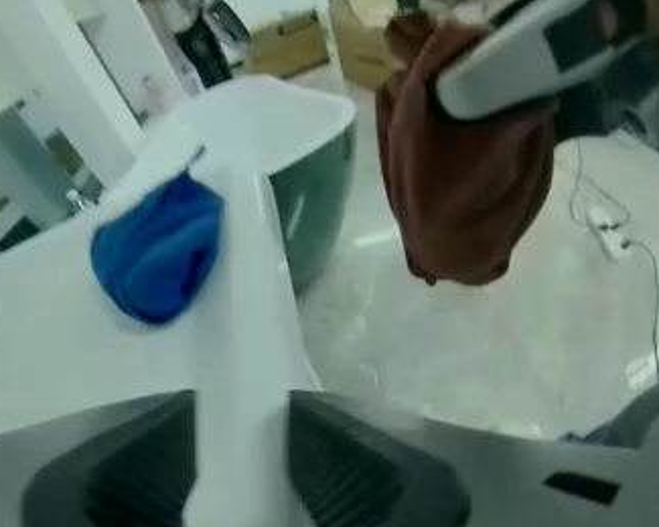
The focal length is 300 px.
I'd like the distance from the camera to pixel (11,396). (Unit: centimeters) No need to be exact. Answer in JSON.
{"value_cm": 15}
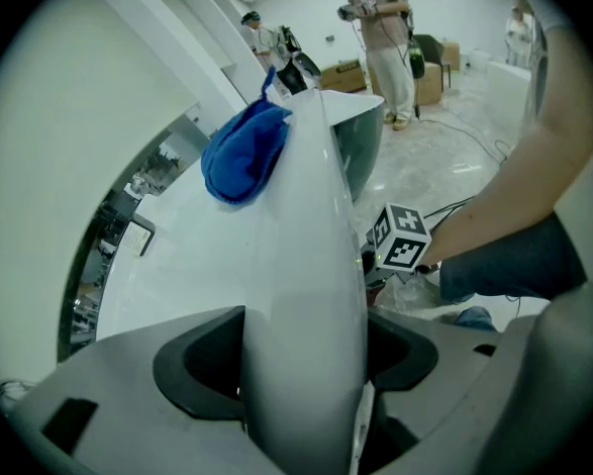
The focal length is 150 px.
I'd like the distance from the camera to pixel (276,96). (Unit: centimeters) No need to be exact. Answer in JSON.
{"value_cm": 130}
